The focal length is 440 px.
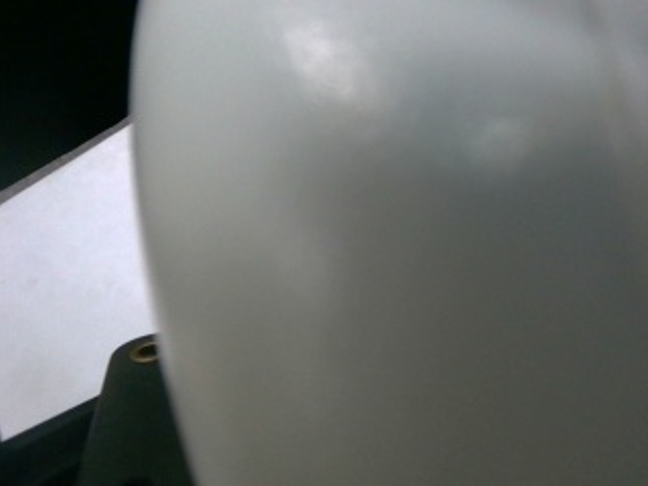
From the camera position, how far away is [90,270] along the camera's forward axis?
0.991ft

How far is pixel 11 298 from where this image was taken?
291mm

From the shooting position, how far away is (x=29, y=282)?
11.75 inches

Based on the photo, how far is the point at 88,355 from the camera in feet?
0.86

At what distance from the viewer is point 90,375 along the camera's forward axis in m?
0.25

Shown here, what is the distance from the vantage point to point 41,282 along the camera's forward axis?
11.73 inches

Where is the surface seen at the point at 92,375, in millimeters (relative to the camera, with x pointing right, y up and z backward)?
(-130, -75, -254)

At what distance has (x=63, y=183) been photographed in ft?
1.18

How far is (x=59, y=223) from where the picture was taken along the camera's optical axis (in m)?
0.33

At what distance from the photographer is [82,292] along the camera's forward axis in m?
0.29

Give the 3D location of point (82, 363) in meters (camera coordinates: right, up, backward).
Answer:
(-0.139, -0.069, -0.259)

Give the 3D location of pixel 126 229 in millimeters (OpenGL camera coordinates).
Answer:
(-142, 10, -325)
